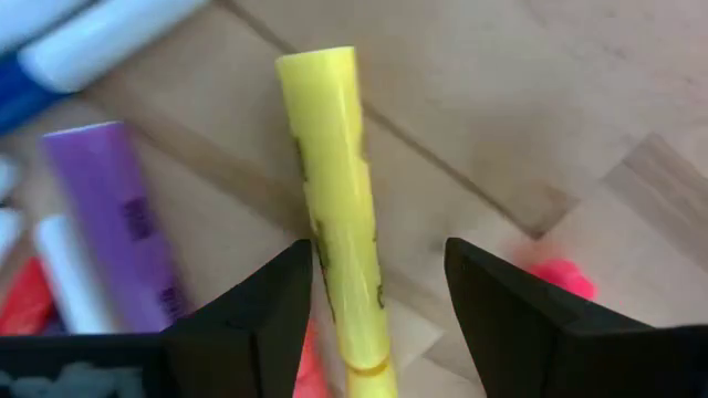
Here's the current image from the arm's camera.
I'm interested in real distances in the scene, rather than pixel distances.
The straight-line distance between the spot at x=285, y=24 and the spot at x=37, y=211 is 0.101 m.
Ranking the spot at x=37, y=211 and the spot at x=612, y=318 by depth, the farther comes out as the spot at x=37, y=211.
The straight-line distance between the spot at x=107, y=367 and the spot at x=529, y=195 is 0.109 m.
Between the spot at x=107, y=367 and the spot at x=285, y=24, the lens is nearest to the spot at x=107, y=367.
